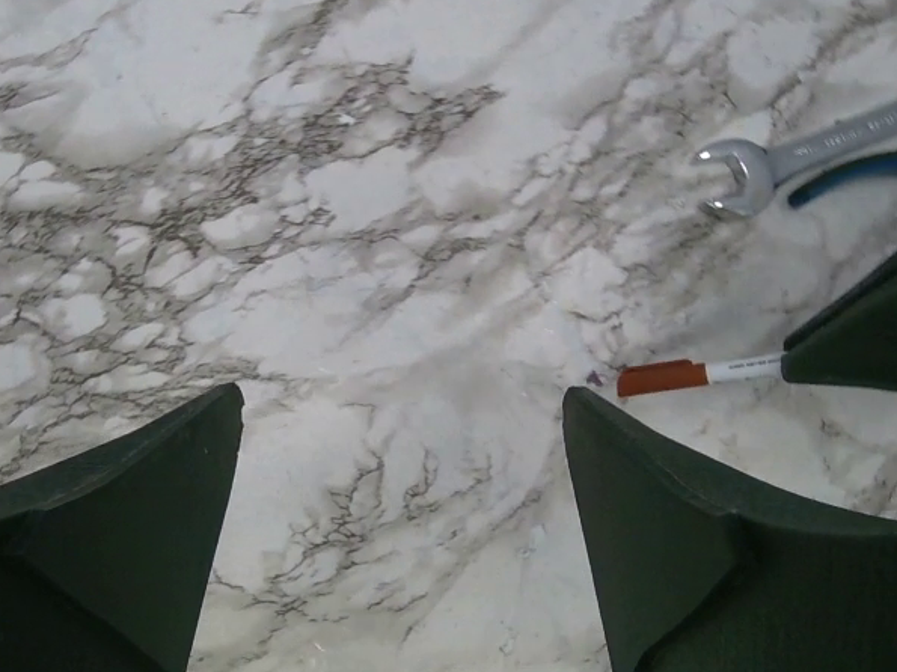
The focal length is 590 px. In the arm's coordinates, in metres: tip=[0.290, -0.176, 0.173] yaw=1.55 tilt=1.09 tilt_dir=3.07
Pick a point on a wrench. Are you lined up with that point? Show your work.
Wrench: at (760, 171)
Where the gripper would land, going straight down: (385, 427)
Error right in the image ~ 0.212 m
Error up in the image ~ 0.144 m
Image right, in the arm's axes = (cos(yaw), sin(yaw)) = (cos(1.55), sin(1.55)) = (0.021, 1.000)
Image up, in the arm's axes = (-sin(yaw), cos(yaw)) = (-1.000, 0.021)
Move = error right * image right + error up * image up = 0.212 * (0.021, 1.000) + 0.144 * (-1.000, 0.021) = (-0.140, 0.215) m
New position = tip + move = (0.290, -0.176) + (-0.140, 0.215) = (0.150, 0.039) m
Length of the move = sqrt((-0.140)**2 + 0.215**2) = 0.257 m
Lined up (within 0.02 m)? 0.257 >= 0.02, so no
